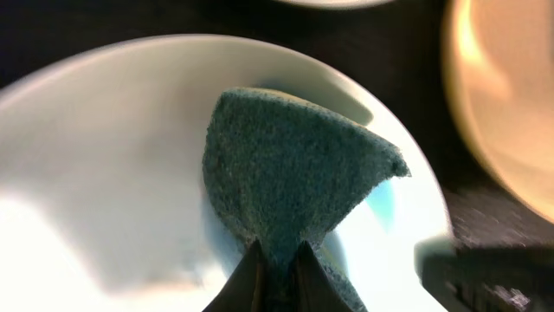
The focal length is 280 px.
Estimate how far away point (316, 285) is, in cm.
6.4
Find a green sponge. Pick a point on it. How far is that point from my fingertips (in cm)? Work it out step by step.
Where the fingertips would meet: at (276, 256), depth ≈ 9.5 cm
Green sponge: at (295, 163), depth ≈ 8.3 cm
Forward = object depth - fingertip depth = 8.3 - 9.5 = -1.2 cm
Right of the fingertips ≈ 0.6 cm
Down from the fingertips ≈ -3.2 cm
Total distance = √(forward² + right² + down²) = √((-1.2)² + 0.6² + (-3.2)²) = 3.5 cm
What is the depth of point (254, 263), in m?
0.075
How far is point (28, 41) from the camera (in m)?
0.094
